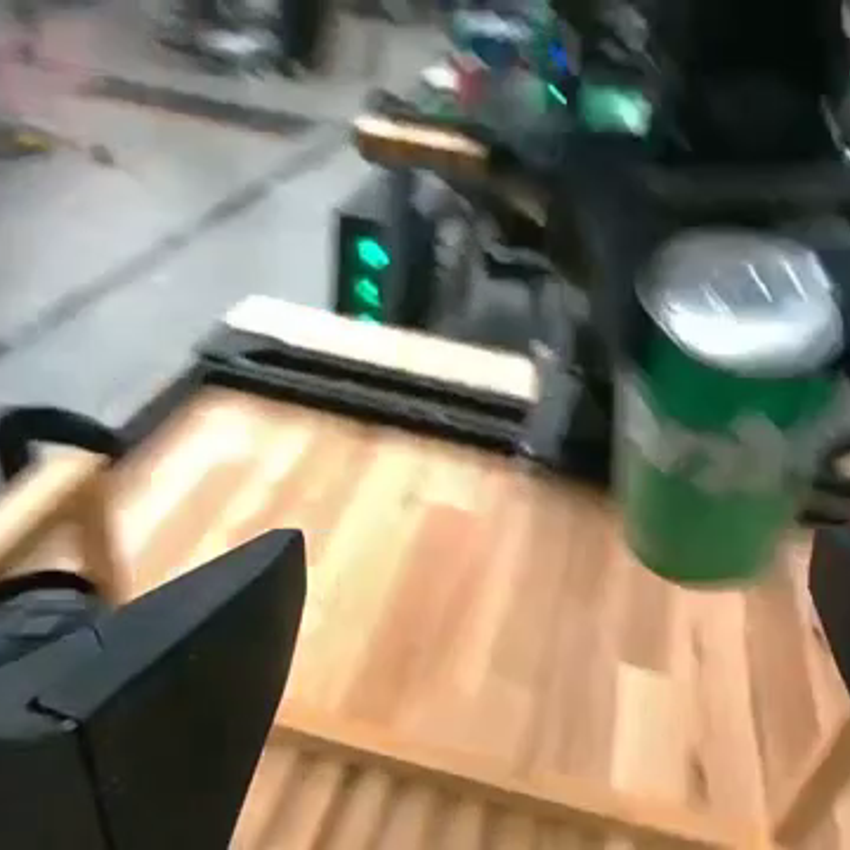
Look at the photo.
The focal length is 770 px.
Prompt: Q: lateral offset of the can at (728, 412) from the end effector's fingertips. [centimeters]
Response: Approximately 5.6 cm right.

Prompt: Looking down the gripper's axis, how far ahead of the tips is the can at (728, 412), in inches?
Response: Around 4.4 in forward.

